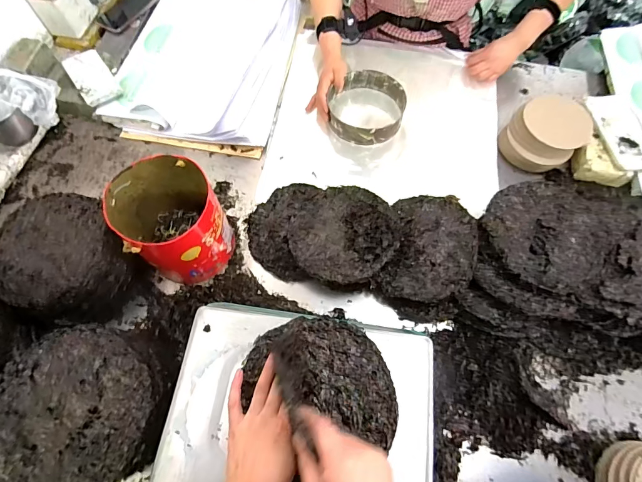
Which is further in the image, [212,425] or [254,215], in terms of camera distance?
[254,215]

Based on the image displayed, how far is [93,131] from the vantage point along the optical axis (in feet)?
2.799

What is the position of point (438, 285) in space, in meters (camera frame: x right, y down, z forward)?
(0.201, 0.077, 0.627)

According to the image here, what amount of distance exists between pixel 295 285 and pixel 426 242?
25.9 centimetres

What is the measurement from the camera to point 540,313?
1.930ft

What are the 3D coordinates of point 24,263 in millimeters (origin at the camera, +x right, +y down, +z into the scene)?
(-474, 37, 586)

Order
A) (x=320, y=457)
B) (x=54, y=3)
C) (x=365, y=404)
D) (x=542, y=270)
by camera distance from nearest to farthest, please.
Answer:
1. (x=320, y=457)
2. (x=365, y=404)
3. (x=542, y=270)
4. (x=54, y=3)

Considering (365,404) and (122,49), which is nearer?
(365,404)

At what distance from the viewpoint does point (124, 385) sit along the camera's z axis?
0.462 m

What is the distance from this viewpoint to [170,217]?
724 millimetres

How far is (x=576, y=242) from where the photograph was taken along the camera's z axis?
59.6 cm

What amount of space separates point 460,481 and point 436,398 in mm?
122

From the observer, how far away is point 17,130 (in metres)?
0.762

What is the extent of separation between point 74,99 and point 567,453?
1212mm

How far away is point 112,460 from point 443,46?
1.092 m

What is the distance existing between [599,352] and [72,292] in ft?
2.903

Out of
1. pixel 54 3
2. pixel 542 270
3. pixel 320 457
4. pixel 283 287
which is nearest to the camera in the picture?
pixel 320 457

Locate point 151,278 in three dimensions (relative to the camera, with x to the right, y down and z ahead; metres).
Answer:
(-0.324, 0.072, 0.700)

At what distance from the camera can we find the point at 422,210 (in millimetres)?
686

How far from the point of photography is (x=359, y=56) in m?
1.065

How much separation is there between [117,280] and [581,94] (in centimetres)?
113.3

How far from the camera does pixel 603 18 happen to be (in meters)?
1.203

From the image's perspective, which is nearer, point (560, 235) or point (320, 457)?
point (320, 457)
